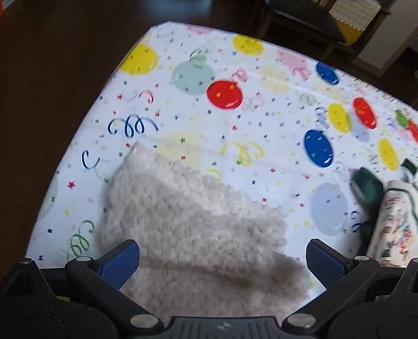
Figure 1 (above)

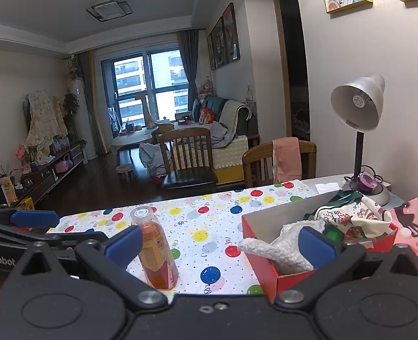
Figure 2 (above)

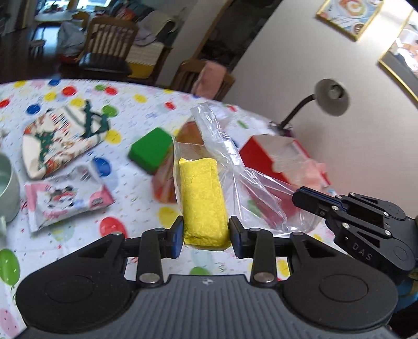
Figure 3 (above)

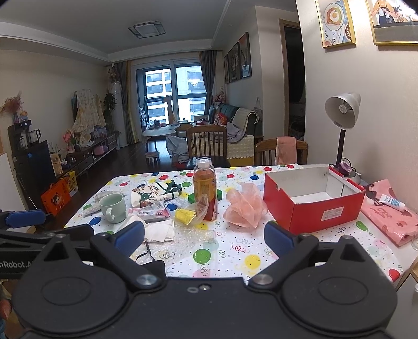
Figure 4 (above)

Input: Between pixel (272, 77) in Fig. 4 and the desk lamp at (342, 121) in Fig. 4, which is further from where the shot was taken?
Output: pixel (272, 77) in Fig. 4
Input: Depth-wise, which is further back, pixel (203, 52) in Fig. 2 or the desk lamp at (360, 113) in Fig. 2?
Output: pixel (203, 52) in Fig. 2
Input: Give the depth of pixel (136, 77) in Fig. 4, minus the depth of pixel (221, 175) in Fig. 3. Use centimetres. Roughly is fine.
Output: 457 cm
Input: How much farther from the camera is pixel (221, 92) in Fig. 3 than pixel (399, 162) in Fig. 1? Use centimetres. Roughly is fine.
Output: 101 cm
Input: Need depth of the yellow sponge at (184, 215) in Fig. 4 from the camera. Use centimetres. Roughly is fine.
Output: 56 cm
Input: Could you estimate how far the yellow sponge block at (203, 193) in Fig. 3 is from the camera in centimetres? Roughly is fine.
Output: 15 cm
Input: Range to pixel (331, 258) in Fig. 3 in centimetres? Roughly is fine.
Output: 6 cm
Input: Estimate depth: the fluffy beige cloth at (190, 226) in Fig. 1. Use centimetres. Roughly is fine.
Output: 16 cm
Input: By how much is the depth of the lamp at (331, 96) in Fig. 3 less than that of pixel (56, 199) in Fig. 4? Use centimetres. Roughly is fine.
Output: 140 cm
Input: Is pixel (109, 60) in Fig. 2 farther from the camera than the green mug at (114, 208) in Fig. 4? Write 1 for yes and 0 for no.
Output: 1
